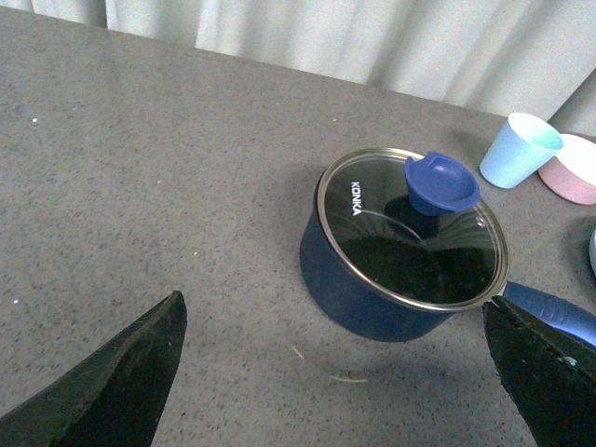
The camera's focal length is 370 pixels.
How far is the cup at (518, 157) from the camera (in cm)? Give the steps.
Actual size ~ 10.4 cm
Opposite edges: (500, 187), (542, 121)
Size in pixels = sqrt((542 - 500)**2 + (187 - 121)**2) = 78 px
Depth = focal length * actual size / size in pixels = 370 * 10.4 / 78 = 49.3 cm
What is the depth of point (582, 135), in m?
0.699
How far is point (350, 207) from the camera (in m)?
0.318
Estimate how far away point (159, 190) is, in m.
0.382
